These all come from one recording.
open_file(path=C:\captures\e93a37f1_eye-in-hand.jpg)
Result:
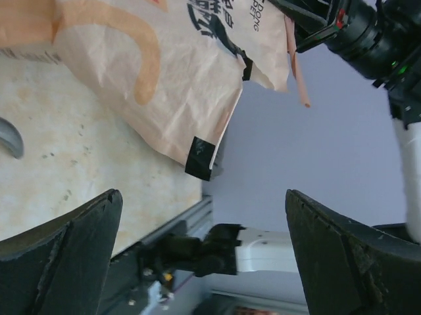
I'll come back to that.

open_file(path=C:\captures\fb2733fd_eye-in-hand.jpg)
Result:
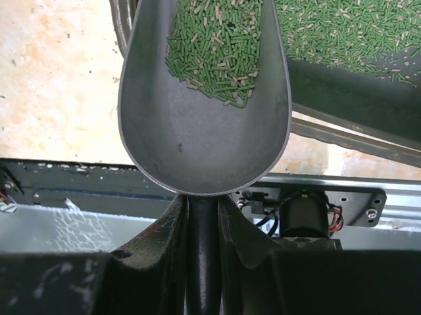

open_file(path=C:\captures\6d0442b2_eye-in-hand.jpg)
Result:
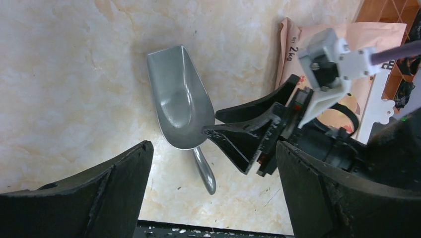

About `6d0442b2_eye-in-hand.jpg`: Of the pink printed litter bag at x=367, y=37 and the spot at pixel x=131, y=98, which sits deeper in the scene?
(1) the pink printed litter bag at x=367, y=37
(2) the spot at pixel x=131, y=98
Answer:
(1) the pink printed litter bag at x=367, y=37
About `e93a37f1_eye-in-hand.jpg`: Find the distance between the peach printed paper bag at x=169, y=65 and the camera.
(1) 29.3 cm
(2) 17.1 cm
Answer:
(2) 17.1 cm
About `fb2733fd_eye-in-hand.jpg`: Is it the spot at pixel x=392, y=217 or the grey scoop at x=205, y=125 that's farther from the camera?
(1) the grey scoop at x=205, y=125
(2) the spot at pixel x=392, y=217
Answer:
(2) the spot at pixel x=392, y=217
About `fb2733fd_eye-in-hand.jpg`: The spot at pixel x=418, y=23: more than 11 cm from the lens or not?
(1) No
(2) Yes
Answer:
(2) Yes
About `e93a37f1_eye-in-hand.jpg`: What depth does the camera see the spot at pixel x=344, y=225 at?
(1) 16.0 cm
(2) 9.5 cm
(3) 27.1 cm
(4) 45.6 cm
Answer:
(2) 9.5 cm
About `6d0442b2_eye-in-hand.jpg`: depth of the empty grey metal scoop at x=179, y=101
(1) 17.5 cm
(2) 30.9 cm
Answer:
(2) 30.9 cm
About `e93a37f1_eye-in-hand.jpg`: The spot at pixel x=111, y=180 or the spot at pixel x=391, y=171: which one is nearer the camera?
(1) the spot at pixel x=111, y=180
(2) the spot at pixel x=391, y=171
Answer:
(1) the spot at pixel x=111, y=180
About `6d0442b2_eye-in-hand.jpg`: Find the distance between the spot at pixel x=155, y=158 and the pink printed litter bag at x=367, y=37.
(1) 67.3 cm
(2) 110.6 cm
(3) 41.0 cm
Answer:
(3) 41.0 cm
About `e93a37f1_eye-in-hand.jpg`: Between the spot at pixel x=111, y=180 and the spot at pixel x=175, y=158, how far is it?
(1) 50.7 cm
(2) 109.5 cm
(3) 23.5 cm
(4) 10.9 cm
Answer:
(3) 23.5 cm
